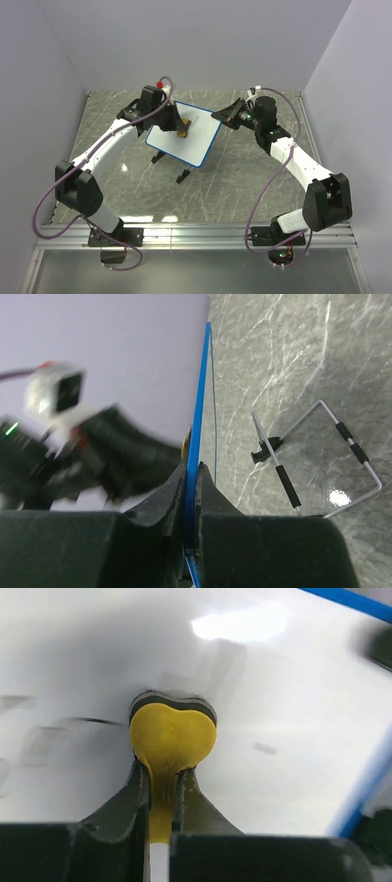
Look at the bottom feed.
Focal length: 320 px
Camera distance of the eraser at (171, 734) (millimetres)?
approx. 124 mm
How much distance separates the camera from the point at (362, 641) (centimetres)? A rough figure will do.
approx. 14 cm
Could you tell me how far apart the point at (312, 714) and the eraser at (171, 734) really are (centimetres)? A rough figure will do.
approx. 7 cm
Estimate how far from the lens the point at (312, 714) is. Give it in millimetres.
approx. 151 mm
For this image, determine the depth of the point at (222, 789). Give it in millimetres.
approx. 165 mm
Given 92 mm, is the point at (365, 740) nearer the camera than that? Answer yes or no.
no
